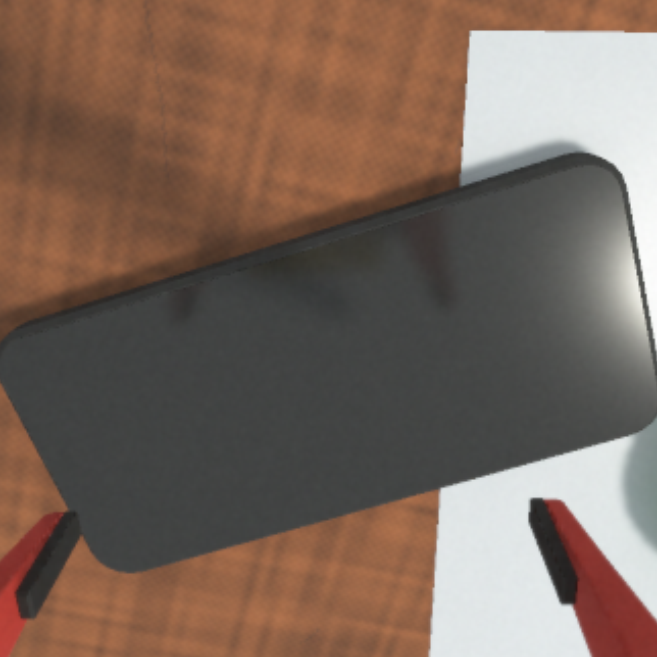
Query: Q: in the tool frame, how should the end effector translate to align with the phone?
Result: 0.008 m right and 0.005 m up.
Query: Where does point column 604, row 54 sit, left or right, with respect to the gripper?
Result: Right.
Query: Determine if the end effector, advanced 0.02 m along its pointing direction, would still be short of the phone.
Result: Yes.
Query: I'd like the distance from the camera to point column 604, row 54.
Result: 0.154 m.
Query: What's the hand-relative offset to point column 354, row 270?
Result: 0.009 m right, 0.030 m up and 0.050 m forward.
